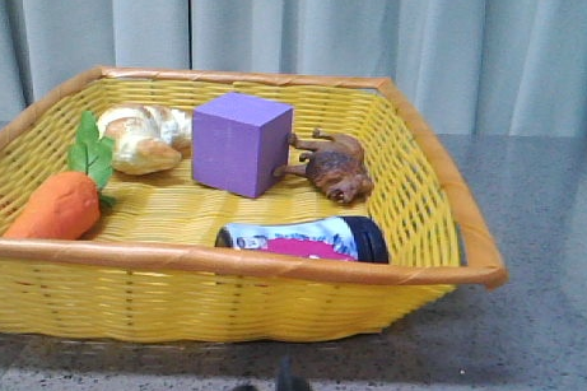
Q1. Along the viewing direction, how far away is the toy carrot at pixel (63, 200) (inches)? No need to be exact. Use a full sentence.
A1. The camera sees the toy carrot at pixel (63, 200) at a depth of 15 inches.

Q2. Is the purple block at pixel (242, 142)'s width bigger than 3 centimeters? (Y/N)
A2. Y

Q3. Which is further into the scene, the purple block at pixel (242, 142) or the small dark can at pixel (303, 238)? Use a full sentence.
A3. Of the purple block at pixel (242, 142) and the small dark can at pixel (303, 238), the more remote from the camera is the purple block.

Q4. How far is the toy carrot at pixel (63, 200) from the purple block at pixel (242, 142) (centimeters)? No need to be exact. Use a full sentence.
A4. The straight-line distance between the toy carrot at pixel (63, 200) and the purple block at pixel (242, 142) is 15 centimeters.

